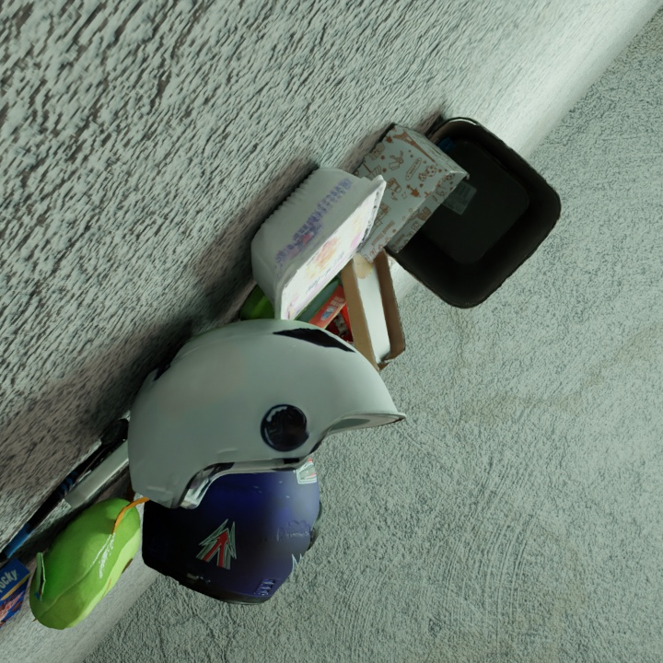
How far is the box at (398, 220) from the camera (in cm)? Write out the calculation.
Endpoints: (426, 137), (352, 341)
Real span ≈ 24.6 cm
Apparent span = √((426 − 352)² + (341 − 137)²) = 217 px
Focal length ≈ 840 px
Distance from the camera = focal length × real span / apparent span = 840 × 24.6 / 217 = 95.2 cm
